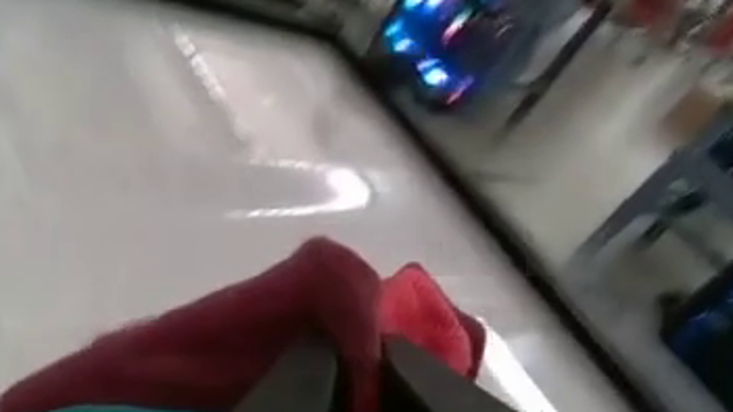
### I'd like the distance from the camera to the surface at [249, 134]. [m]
0.432 m

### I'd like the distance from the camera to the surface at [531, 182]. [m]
3.152 m

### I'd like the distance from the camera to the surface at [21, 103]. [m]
0.332 m

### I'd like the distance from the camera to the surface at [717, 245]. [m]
3.013 m

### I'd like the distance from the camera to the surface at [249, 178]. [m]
0.393 m

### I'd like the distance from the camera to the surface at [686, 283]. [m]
3.164 m

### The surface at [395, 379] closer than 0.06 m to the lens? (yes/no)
No

